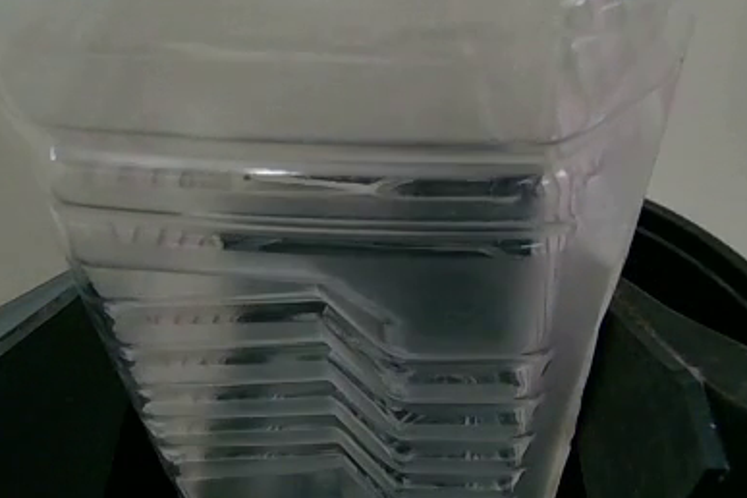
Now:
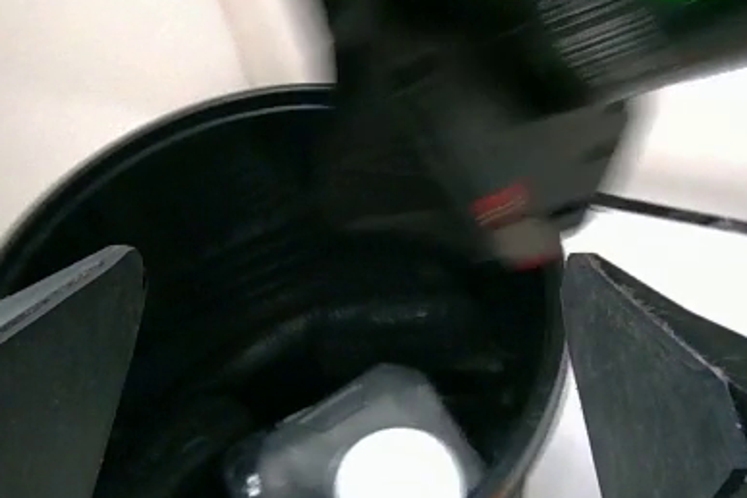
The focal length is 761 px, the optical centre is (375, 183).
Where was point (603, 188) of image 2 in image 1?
moved
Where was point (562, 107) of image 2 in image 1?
moved
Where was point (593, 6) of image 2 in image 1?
moved
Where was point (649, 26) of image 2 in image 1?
moved
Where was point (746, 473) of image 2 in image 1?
on the gripper
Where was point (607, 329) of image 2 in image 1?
on the gripper
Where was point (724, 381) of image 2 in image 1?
on the gripper
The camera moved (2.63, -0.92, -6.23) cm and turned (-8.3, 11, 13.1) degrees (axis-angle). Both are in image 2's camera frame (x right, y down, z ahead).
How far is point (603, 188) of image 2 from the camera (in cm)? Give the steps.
Same point in image 1: it moved, so can't triangulate
Depth by eye ~ 16.4 cm
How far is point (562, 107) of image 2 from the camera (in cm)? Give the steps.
Same point in image 1: it moved, so can't triangulate
Depth by eye ~ 14.4 cm
